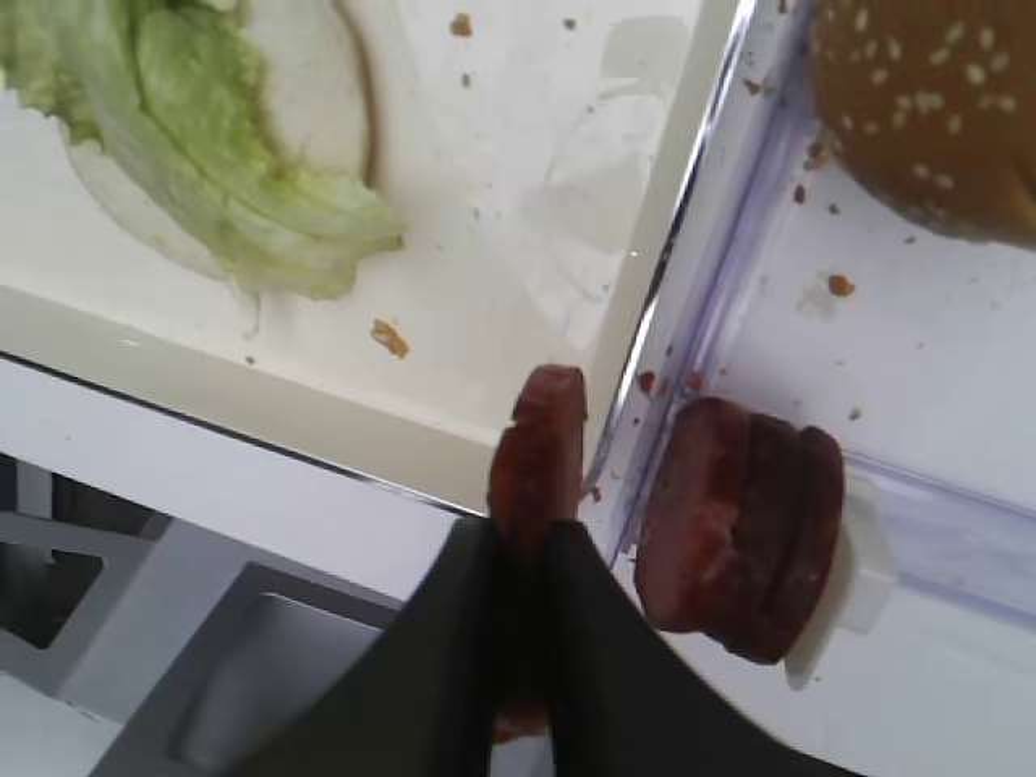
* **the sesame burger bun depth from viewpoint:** 12 cm
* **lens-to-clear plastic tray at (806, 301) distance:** 21 cm
